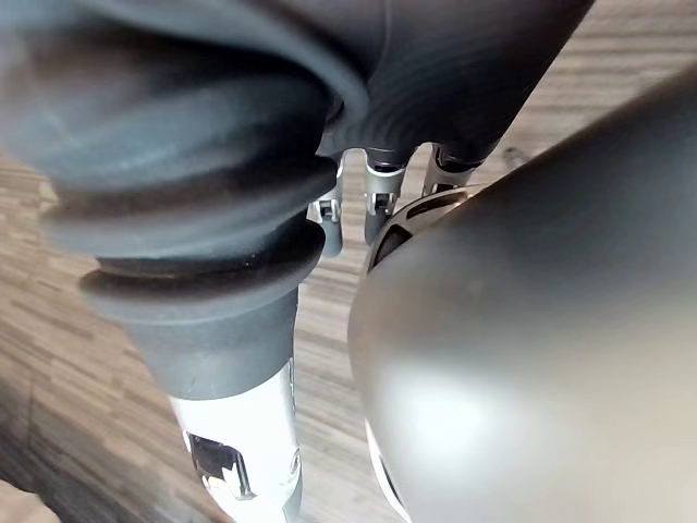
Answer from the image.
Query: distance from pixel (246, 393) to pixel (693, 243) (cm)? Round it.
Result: 7 cm
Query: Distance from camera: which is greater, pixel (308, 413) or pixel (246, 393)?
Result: pixel (308, 413)
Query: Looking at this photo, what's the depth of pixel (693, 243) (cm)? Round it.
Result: 4 cm
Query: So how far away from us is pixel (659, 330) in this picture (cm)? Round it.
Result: 4 cm
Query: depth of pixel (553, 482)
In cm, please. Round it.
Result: 5 cm
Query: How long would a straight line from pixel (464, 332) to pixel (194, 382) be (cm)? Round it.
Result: 5 cm
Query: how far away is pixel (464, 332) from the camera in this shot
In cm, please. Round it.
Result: 6 cm
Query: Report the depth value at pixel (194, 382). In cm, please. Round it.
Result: 6 cm
